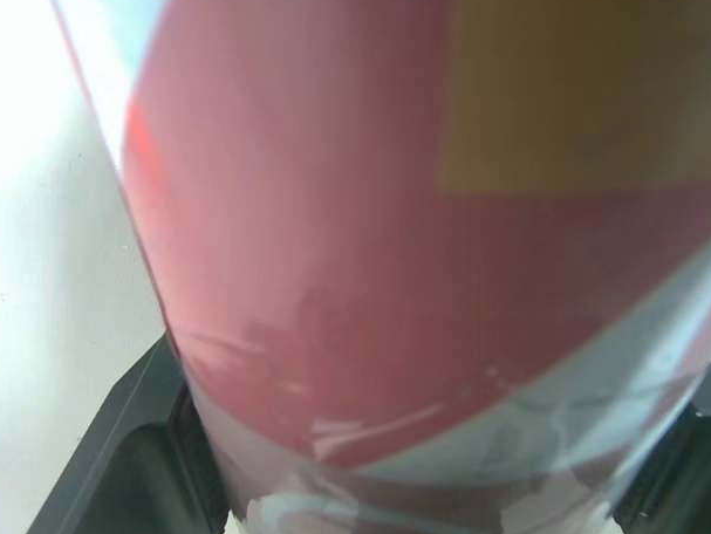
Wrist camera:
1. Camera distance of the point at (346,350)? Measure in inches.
2.1 inches
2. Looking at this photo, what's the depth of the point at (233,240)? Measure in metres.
0.055 metres
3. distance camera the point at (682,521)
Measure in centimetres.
6.0 centimetres
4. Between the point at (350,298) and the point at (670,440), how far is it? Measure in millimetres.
49 millimetres
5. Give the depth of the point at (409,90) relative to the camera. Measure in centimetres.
4.7 centimetres
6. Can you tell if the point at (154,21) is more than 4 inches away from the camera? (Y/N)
N
